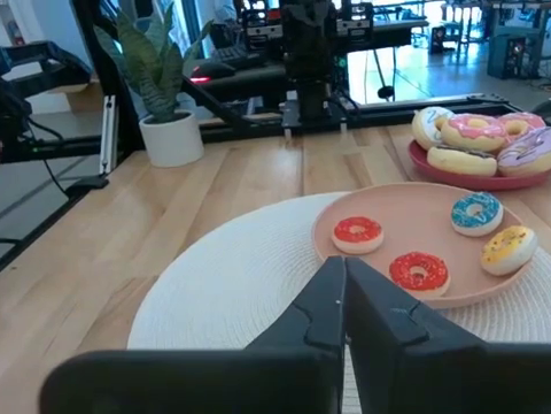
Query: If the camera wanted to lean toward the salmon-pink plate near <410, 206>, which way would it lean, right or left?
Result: right
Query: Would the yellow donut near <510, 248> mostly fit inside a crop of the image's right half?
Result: yes
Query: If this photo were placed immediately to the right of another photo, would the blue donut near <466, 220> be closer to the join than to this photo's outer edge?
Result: no
